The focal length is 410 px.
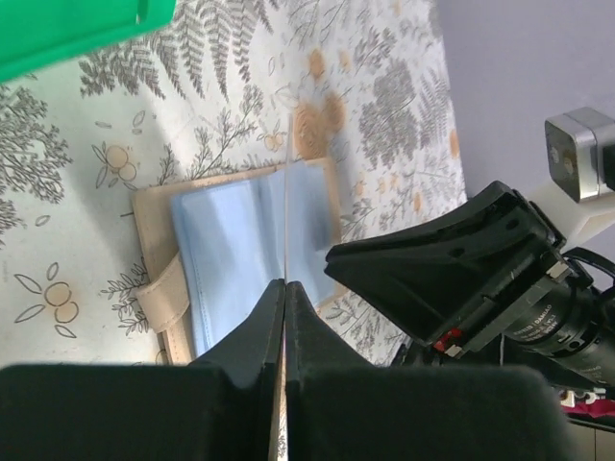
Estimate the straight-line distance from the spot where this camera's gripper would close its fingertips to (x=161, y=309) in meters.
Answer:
0.06

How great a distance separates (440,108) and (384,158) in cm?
20.2

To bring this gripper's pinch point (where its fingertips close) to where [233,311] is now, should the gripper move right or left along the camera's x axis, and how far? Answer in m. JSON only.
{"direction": "left", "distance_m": 0.031}

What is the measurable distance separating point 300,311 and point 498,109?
0.63 m

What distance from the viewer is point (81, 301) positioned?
160 millimetres

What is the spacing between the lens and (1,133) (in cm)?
13.9

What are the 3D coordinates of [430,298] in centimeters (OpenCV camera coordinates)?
(7.7, 4.3, 26.1)

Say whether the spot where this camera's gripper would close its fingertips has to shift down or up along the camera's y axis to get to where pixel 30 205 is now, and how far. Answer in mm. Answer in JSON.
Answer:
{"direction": "up", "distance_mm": 30}

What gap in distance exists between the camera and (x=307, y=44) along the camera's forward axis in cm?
29.8

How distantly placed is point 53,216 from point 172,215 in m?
0.05

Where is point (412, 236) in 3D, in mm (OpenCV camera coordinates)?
(67, 4, 267)

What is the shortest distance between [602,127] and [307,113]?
6.84 inches

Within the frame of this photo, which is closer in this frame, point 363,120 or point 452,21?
point 363,120

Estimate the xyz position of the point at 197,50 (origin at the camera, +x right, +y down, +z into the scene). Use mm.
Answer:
(-57, -94, 213)

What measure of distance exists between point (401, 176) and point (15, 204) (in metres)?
0.36

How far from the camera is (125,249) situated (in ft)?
0.58

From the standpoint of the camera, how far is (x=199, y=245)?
195mm

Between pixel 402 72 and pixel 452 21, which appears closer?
pixel 402 72

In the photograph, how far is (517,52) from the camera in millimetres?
582

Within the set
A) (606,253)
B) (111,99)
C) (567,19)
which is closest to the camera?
(111,99)

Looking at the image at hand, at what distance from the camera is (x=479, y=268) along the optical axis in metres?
0.24

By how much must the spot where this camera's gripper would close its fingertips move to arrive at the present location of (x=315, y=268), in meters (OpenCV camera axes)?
(0.013, 0.006, 0.132)

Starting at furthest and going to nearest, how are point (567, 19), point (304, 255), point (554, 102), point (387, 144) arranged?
1. point (554, 102)
2. point (567, 19)
3. point (387, 144)
4. point (304, 255)

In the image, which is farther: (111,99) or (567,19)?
(567,19)

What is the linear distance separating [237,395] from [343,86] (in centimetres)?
32.8

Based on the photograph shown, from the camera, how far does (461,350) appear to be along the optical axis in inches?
10.18

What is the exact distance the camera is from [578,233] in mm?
228
